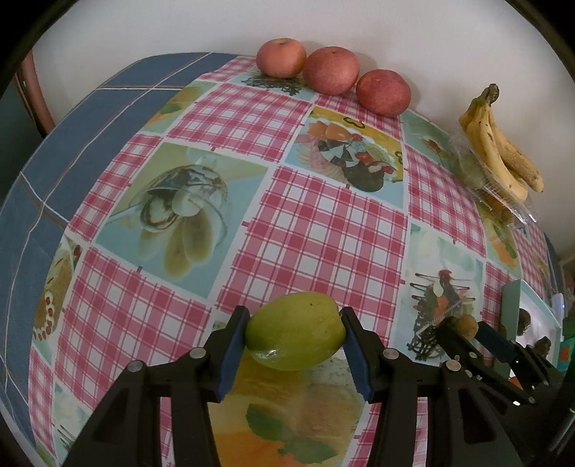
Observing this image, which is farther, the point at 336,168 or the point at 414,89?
the point at 414,89

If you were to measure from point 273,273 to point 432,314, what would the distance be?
13.6 cm

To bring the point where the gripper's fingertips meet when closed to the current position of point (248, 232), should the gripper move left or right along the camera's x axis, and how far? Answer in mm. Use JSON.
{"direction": "left", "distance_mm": 30}

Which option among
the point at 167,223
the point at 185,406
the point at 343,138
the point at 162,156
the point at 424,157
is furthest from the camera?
the point at 424,157

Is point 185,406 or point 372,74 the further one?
point 372,74

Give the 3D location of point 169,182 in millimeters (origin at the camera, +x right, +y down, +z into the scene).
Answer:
(-100, -57, 155)

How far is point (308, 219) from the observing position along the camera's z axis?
0.162 m

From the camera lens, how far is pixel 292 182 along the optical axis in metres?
0.171

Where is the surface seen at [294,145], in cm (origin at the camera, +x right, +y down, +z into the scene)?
(0.3, -9.8, 18.5)

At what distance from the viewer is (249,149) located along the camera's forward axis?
177mm

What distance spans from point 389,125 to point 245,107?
0.618 feet

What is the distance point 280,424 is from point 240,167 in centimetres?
19.2

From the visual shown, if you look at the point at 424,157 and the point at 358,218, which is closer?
the point at 358,218

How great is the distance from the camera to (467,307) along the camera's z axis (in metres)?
0.160

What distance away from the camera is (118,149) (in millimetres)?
161

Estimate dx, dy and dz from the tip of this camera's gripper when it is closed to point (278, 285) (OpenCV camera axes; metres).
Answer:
(-0.008, -0.014, 0.011)

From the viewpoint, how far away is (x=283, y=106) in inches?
8.21

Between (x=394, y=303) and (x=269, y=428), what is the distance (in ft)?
0.409

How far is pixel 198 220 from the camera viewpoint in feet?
0.487

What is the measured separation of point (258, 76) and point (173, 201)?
0.771 feet

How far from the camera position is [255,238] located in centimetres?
15.0

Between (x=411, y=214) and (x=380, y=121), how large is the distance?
0.505 feet

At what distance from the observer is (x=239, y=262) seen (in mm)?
143

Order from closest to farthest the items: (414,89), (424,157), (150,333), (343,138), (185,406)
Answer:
1. (185,406)
2. (150,333)
3. (343,138)
4. (424,157)
5. (414,89)

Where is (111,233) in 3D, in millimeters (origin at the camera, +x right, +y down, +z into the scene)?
(-142, -15, 132)

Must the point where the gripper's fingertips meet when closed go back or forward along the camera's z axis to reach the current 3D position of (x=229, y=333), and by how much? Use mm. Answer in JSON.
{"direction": "back", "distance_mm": 45}

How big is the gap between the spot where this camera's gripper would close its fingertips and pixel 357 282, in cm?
5.3
